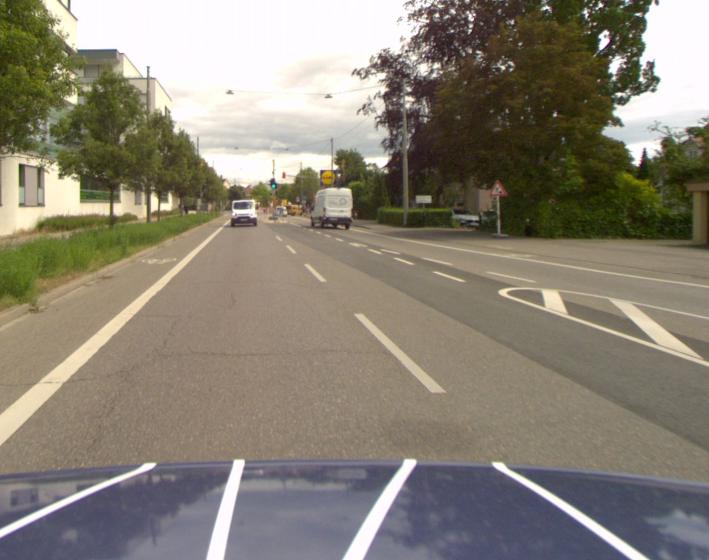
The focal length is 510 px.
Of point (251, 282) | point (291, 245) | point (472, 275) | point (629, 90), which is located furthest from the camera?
point (629, 90)

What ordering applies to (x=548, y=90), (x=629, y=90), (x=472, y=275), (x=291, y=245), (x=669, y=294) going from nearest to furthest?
(x=669, y=294)
(x=472, y=275)
(x=291, y=245)
(x=548, y=90)
(x=629, y=90)

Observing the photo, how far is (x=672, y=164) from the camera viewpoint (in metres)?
28.3

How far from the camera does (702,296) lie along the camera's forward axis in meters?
12.7

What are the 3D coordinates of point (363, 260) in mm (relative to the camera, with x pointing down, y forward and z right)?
(-670, 17094, 84)

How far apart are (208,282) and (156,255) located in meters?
6.82

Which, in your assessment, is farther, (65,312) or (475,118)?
(475,118)

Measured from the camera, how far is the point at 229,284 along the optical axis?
1053cm

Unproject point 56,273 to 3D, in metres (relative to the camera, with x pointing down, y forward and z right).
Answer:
(-0.06, 9.70, -6.31)

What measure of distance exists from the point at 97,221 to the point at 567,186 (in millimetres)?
28657

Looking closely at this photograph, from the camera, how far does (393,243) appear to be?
90.2ft

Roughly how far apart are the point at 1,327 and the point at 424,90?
143 ft

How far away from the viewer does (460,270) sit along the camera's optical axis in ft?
50.5

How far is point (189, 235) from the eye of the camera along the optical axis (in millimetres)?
27424

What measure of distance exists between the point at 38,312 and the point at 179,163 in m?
23.2

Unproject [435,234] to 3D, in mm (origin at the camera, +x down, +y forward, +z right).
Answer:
(-3150, 35414, 4856)

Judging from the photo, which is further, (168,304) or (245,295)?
(245,295)

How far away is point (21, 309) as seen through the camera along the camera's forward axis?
704 cm

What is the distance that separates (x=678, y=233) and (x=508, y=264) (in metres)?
13.4

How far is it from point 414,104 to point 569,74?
17.7 metres

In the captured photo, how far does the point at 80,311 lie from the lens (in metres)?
7.76

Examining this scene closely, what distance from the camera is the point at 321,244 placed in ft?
79.5

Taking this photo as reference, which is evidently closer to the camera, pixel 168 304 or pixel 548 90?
pixel 168 304
